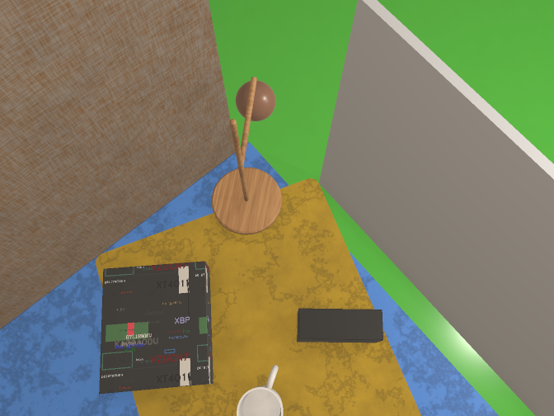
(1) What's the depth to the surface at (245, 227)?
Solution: About 944 mm
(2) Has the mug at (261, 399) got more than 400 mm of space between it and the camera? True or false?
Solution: True
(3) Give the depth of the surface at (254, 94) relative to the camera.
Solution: About 796 mm
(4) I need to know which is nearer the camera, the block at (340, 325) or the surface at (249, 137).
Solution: The block at (340, 325)
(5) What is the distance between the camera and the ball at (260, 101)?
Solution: About 815 mm
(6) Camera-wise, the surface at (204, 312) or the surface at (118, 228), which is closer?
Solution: The surface at (204, 312)
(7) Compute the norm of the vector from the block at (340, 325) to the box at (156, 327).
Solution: About 301 mm
